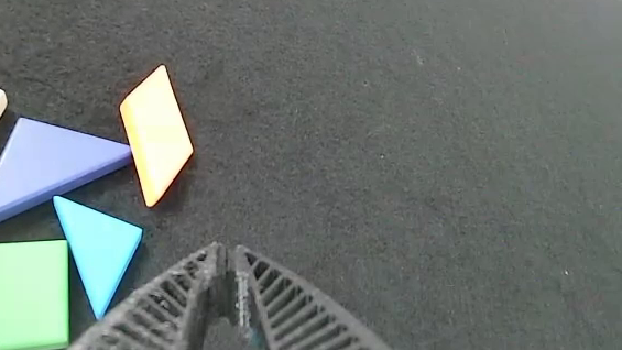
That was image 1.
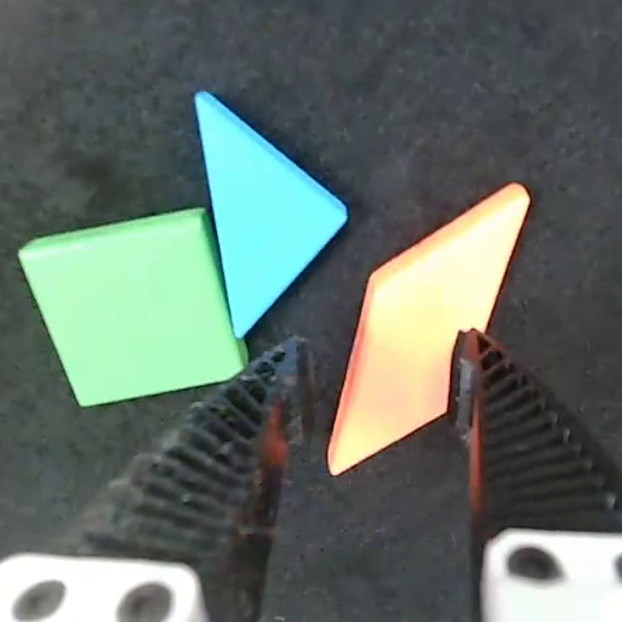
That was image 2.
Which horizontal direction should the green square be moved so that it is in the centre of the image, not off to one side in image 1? right
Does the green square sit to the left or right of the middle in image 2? left
